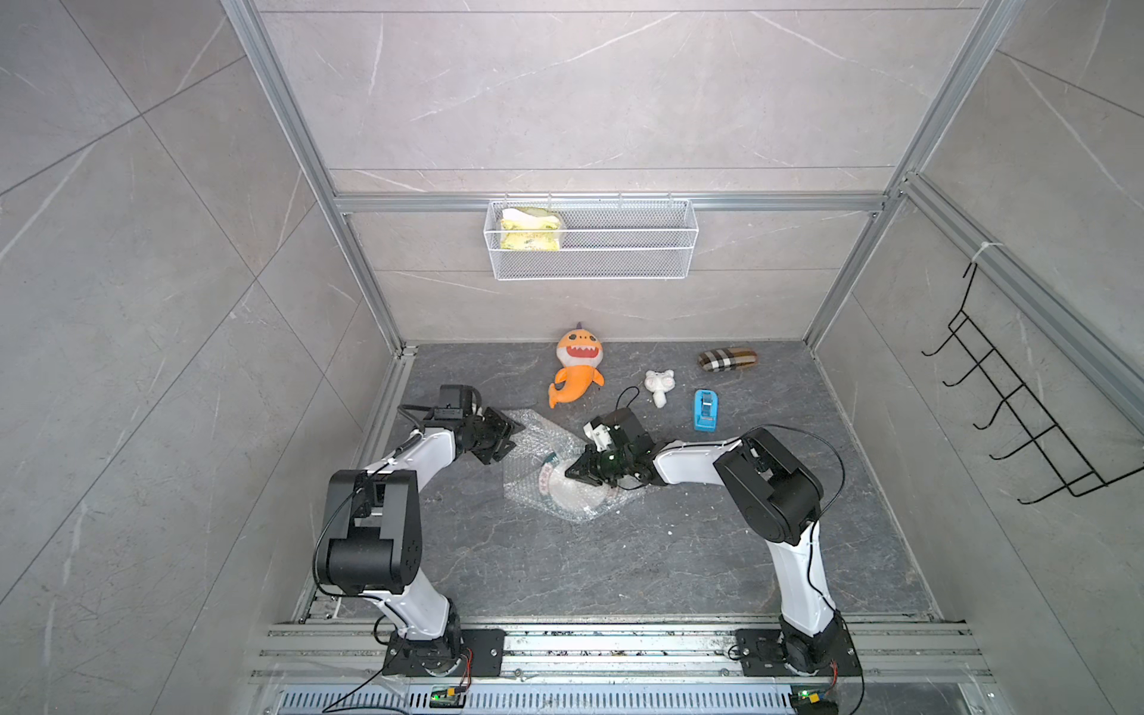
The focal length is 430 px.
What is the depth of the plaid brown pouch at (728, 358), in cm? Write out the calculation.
Endpoints: (697, 358), (759, 358)
Physical size ≈ 17.0 cm
Apparent size = 759 - 697 = 62 px
Depth = focal length * physical size / apparent size = 430 * 17.0 / 62 = 117.9 cm
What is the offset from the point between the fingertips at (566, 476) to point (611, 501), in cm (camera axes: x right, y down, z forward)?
9.5, 4.3, -4.8
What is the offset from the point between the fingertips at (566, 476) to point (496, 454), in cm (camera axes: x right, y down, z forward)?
-13.4, -6.5, -9.8
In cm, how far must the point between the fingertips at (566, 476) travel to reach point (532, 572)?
20.7
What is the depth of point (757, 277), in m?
1.099
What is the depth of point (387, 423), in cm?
108.2
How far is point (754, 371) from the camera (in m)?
1.163
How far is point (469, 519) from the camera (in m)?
0.909
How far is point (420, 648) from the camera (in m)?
0.657
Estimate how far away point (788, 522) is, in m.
0.539
